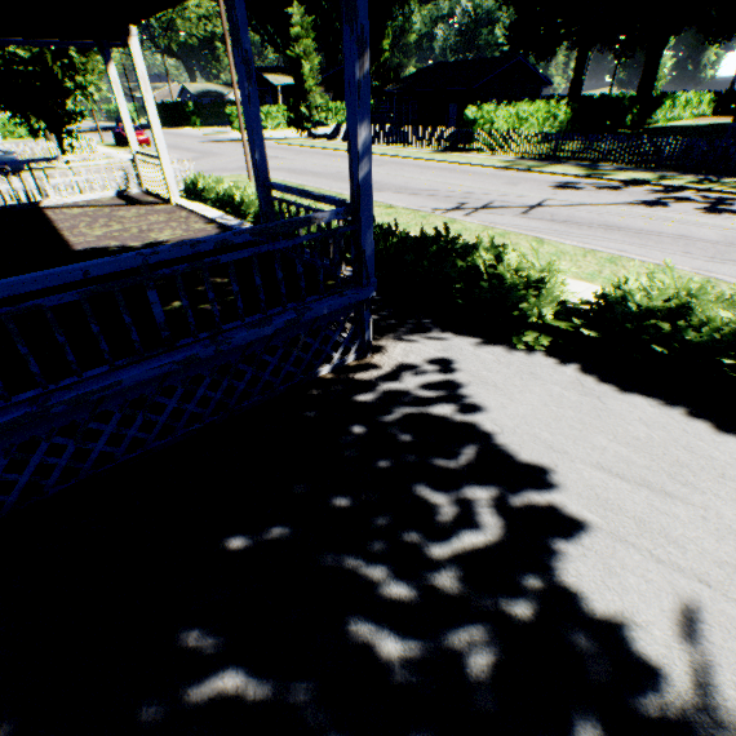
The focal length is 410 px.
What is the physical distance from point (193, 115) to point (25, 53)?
49.2 meters

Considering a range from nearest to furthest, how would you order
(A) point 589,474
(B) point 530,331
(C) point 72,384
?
(C) point 72,384 → (A) point 589,474 → (B) point 530,331

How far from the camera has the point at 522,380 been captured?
5334 millimetres

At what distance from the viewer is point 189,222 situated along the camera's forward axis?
873cm

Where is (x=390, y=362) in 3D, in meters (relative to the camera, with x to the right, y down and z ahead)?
(0.33, -0.08, 5.79)

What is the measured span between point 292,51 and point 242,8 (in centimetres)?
3453

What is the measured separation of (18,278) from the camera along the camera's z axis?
313cm

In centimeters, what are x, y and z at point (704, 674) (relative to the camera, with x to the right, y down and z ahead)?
(214, 195, 265)

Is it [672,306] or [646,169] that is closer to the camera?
[672,306]

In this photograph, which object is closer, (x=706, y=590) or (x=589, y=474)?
(x=706, y=590)

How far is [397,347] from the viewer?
6.10 m

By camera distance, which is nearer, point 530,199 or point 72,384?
point 72,384

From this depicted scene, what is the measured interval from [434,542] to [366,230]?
138 inches

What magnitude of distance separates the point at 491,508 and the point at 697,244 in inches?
382

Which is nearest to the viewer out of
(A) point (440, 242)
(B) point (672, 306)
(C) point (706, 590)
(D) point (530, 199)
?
(C) point (706, 590)

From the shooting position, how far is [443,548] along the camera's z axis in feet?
11.3

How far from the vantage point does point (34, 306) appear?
3253mm

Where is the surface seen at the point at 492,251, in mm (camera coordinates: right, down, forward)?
(2069, -1931, 6770)

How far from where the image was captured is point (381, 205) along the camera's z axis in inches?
526

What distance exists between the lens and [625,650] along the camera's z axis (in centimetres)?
278

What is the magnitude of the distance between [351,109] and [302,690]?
503 cm

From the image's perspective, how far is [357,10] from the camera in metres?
3.82

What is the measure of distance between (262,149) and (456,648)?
6.60m
